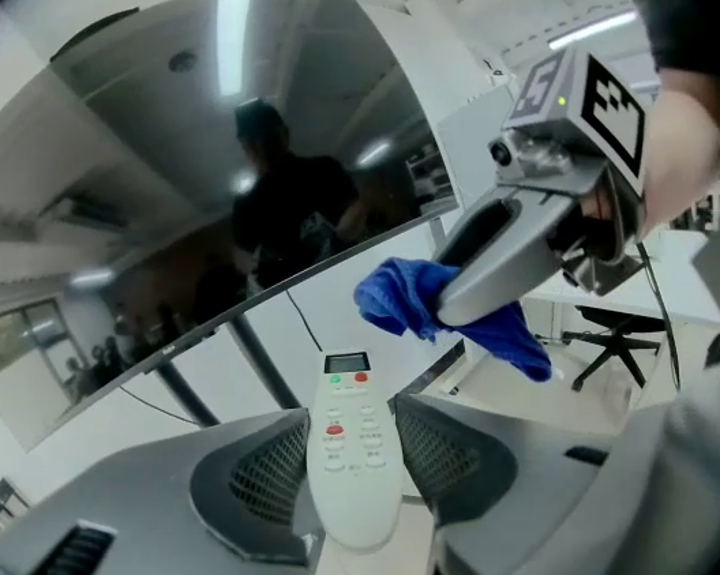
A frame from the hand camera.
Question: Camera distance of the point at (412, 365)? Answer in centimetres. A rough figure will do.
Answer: approx. 115cm

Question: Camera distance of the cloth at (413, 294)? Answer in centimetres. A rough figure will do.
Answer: approx. 12cm

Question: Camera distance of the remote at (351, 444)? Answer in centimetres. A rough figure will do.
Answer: approx. 9cm

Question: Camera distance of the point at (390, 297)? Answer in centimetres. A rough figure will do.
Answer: approx. 12cm

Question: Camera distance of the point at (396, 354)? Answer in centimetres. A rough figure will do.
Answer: approx. 109cm

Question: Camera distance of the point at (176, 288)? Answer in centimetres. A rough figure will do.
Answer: approx. 23cm

